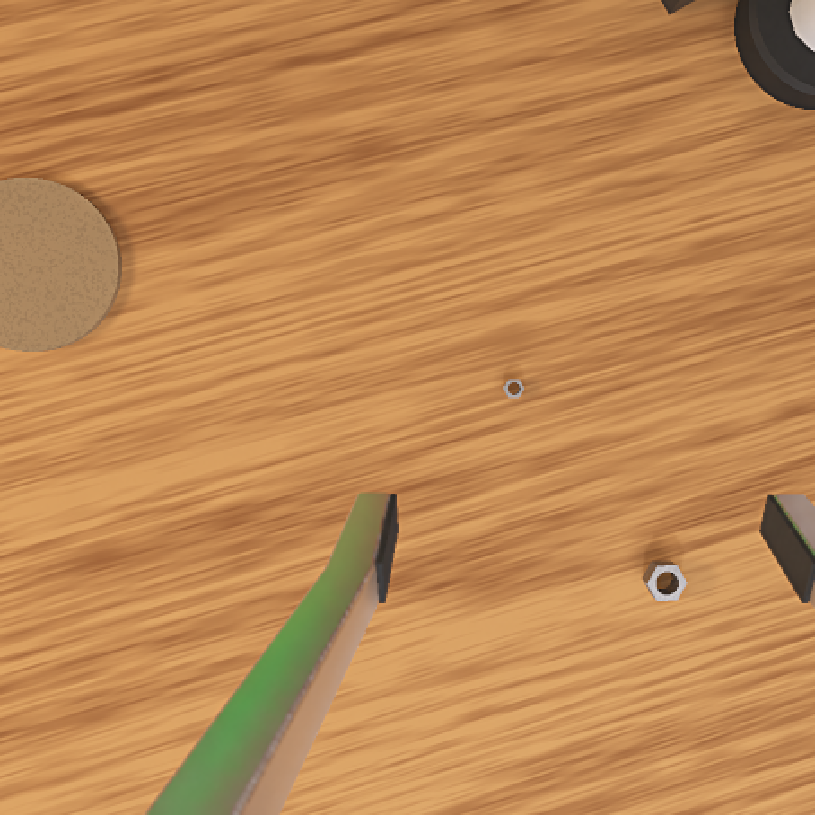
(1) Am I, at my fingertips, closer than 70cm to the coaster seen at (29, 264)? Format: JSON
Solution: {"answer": true}
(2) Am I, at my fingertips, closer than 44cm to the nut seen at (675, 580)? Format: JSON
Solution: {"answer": true}
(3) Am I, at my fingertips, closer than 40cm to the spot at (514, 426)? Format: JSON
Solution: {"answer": true}
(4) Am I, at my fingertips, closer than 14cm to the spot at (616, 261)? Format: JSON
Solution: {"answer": false}
